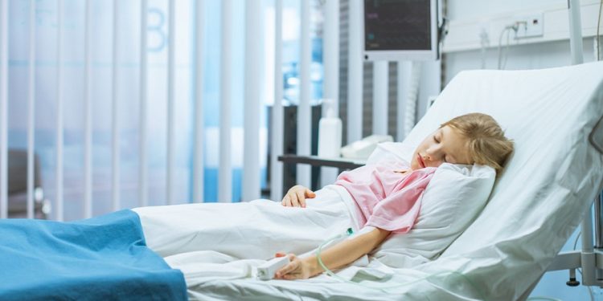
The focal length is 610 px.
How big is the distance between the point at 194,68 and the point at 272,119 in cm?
41

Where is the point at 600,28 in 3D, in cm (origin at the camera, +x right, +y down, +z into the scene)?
(100, -41, 204)

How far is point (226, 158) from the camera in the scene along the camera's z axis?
8.70 feet

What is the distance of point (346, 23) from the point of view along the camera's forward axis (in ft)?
9.40

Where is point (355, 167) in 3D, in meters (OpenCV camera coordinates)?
(0.19, 0.06, 2.14)

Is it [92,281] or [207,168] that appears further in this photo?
[207,168]

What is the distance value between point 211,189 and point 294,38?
2.53 feet

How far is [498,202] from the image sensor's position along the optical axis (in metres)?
1.41

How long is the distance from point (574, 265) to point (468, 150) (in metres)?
0.58

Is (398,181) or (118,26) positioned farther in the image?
(118,26)

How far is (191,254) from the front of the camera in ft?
4.26

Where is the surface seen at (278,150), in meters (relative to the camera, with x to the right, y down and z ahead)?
(-0.10, 0.00, 2.72)

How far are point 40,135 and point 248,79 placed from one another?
34.5 inches

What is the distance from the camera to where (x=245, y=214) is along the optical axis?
1474 mm

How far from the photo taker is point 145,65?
2.50m

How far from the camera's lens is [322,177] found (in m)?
2.87

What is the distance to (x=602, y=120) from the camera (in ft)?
4.74

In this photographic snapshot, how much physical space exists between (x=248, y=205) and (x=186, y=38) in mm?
1299

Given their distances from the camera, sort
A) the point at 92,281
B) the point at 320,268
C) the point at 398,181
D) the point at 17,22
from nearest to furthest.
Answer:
the point at 92,281, the point at 320,268, the point at 398,181, the point at 17,22

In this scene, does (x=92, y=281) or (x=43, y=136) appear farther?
(x=43, y=136)

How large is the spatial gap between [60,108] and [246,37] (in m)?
0.82

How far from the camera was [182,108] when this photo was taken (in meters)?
2.62

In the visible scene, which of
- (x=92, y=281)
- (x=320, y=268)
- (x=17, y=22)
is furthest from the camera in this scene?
(x=17, y=22)
